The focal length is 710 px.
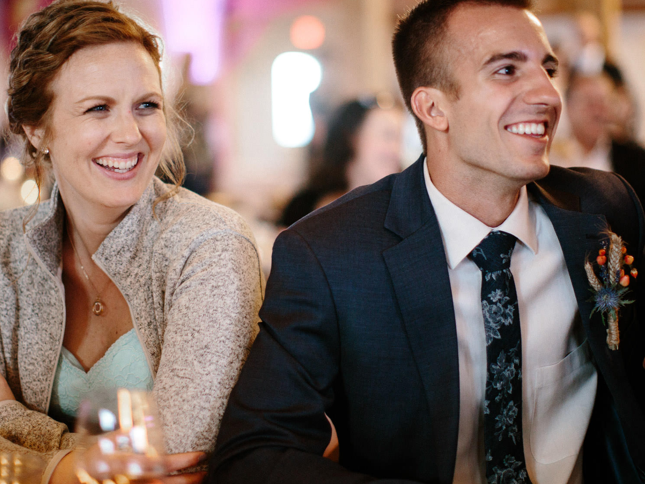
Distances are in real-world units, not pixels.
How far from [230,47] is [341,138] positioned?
7.79m

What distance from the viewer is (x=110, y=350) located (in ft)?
4.80

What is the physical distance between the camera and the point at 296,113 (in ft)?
36.1

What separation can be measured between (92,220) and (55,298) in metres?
0.19

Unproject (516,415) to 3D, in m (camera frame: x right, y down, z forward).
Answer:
(0.36, 0.32, 1.33)

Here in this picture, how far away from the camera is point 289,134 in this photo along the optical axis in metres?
11.0

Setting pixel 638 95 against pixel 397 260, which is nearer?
pixel 397 260

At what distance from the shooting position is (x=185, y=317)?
130 centimetres

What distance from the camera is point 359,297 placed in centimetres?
128

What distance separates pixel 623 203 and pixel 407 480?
31.5 inches

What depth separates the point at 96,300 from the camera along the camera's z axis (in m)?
1.56

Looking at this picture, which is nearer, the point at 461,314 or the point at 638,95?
the point at 461,314

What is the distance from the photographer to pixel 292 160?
10.8 metres

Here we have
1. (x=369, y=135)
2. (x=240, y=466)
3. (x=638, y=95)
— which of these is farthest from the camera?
(x=638, y=95)

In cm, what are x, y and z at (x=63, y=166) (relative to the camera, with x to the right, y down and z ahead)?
(-54, -16, 148)

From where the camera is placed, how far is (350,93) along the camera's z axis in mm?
4740

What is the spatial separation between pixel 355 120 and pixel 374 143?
158mm

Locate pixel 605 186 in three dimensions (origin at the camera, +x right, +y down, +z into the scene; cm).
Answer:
(62, -12, 156)

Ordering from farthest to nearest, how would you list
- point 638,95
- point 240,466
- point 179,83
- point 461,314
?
point 638,95
point 179,83
point 461,314
point 240,466

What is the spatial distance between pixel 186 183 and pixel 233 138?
7.55m

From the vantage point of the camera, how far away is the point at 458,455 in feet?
4.43

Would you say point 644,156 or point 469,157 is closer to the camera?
point 469,157

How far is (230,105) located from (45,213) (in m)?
9.64
